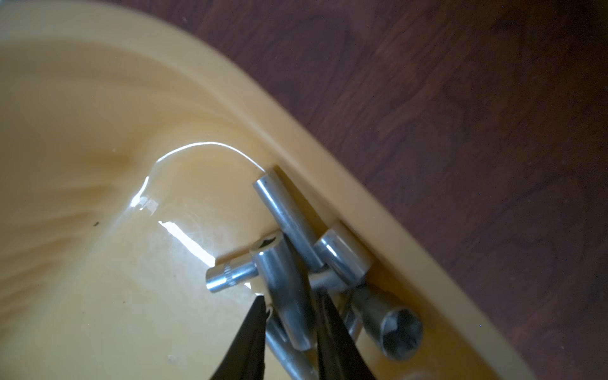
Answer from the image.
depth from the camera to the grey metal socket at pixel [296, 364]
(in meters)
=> 0.101m
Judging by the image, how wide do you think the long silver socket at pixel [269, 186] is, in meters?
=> 0.011m
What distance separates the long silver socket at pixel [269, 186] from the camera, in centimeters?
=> 9.0cm
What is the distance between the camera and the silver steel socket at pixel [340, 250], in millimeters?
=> 91mm
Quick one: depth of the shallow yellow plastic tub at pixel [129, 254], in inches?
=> 4.1in
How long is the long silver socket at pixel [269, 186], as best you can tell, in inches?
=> 1.8in
